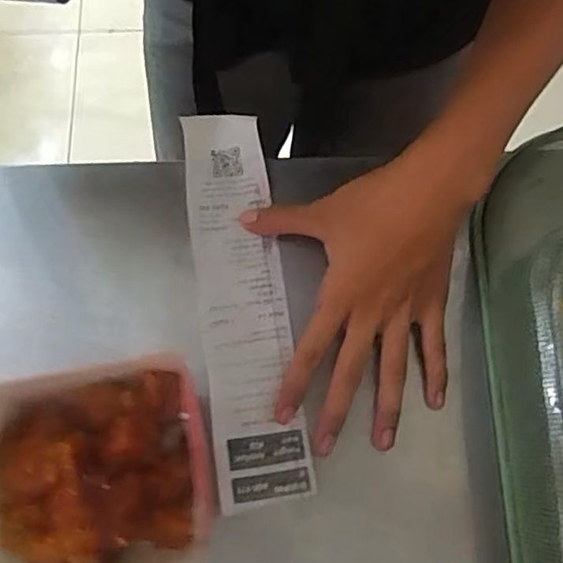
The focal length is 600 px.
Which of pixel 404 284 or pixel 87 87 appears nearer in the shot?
pixel 404 284

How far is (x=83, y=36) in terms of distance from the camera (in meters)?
1.339

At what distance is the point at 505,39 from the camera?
31.8cm

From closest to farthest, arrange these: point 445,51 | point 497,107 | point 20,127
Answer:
point 497,107
point 445,51
point 20,127

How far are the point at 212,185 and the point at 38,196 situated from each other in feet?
0.387

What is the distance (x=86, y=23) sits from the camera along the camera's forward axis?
1.344 meters

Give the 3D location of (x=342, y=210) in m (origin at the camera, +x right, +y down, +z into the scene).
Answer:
(0.035, -0.040, 0.344)

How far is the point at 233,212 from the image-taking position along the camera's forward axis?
39.5cm

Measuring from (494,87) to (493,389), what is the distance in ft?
0.560

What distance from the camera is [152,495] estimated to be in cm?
27.7

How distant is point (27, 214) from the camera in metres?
0.401

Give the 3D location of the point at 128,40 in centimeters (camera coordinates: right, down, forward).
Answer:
(-34.6, -54.3, 135.3)

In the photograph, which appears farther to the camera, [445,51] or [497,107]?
[445,51]

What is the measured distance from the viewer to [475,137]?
318mm

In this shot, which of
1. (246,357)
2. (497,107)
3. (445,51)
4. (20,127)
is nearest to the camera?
(497,107)

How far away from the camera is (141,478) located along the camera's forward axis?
0.267m

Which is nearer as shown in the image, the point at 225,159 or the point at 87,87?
the point at 225,159

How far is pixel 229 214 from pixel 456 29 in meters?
0.254

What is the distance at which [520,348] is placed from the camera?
0.346 m

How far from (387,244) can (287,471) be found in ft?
0.468

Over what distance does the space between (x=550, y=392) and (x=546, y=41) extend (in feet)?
0.622

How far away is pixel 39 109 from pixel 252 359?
115.2cm

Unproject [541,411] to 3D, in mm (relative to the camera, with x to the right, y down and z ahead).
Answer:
(144, 72, 333)
